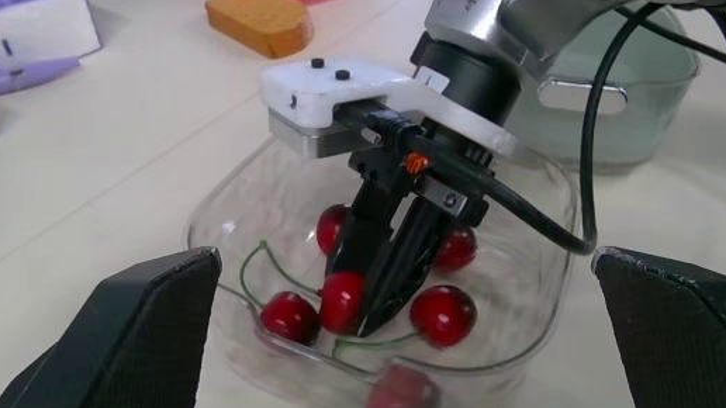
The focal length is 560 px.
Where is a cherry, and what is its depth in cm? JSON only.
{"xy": [443, 311], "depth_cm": 26.4}
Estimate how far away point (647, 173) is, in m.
0.379
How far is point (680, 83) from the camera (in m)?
0.324
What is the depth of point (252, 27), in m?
0.501
